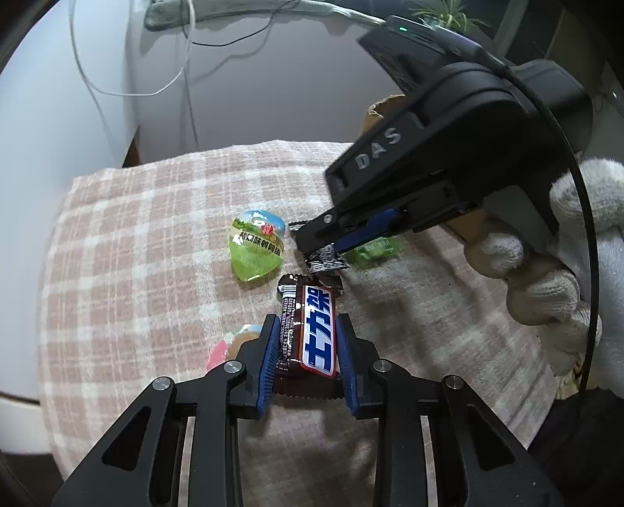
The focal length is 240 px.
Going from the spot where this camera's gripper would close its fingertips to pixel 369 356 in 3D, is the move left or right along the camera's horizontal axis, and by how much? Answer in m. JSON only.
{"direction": "right", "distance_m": 0.024}

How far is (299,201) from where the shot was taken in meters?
0.196

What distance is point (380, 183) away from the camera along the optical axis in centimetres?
8.4

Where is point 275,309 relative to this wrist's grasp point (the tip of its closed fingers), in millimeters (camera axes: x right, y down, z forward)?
(-20, -3, 16)

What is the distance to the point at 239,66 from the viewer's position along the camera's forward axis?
41.8 cm

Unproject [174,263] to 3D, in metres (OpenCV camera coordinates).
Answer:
(-0.091, 0.003, 0.145)

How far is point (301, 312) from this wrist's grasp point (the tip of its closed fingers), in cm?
1.6

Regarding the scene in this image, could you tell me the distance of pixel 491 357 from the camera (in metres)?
0.152

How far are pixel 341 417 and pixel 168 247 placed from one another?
6.26 inches

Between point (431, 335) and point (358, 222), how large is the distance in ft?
0.354

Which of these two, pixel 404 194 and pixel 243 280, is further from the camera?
pixel 243 280

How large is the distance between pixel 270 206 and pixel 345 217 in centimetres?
8.6

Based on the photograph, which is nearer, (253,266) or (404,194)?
(404,194)

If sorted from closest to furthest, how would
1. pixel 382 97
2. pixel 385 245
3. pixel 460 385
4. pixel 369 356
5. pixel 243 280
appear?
pixel 460 385, pixel 369 356, pixel 243 280, pixel 385 245, pixel 382 97

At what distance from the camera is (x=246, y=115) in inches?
21.47

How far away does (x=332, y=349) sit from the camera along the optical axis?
106 millimetres

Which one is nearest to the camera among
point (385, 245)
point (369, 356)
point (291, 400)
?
point (369, 356)

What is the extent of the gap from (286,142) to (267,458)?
27.8 centimetres

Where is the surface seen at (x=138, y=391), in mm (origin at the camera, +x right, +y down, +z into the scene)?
(-99, 78, 98)

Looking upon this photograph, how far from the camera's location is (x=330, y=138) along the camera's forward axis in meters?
0.703

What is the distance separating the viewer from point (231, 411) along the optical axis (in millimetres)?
61

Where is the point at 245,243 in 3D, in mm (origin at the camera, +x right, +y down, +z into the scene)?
(-39, -10, 149)

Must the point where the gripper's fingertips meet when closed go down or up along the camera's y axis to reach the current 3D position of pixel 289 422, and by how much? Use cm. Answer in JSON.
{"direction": "down", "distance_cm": 5.6}

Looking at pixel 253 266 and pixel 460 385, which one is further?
pixel 253 266

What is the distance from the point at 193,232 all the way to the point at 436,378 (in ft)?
0.674

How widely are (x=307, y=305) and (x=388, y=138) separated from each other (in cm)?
8.6

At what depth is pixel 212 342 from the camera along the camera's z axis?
127 millimetres
